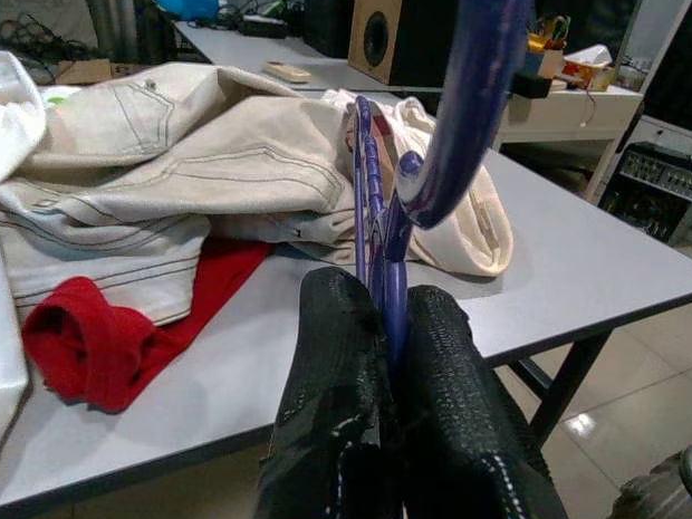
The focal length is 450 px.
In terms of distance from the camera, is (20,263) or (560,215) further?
(560,215)

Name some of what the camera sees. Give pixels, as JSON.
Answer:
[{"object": "hanger", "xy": [378, 234]}]

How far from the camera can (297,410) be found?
0.061 meters

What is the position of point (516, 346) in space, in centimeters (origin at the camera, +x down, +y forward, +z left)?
(6.6, 33.9, -12.8)

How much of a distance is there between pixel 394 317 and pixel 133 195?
0.237 meters

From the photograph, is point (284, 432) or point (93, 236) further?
point (93, 236)

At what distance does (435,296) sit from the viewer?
0.271 ft

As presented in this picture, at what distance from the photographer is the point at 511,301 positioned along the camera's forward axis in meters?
0.384

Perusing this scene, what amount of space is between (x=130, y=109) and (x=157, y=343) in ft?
0.781

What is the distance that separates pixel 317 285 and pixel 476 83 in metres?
0.048

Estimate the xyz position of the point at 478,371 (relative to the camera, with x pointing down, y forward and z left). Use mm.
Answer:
(16, 66, -19)

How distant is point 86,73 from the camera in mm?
1366

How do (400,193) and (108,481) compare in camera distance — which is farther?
(108,481)

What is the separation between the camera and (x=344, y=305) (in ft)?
0.251

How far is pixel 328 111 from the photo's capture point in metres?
0.410

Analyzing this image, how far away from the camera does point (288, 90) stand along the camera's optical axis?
1.507 ft

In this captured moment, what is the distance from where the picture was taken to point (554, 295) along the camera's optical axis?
0.400 m

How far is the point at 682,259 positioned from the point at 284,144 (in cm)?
44.6
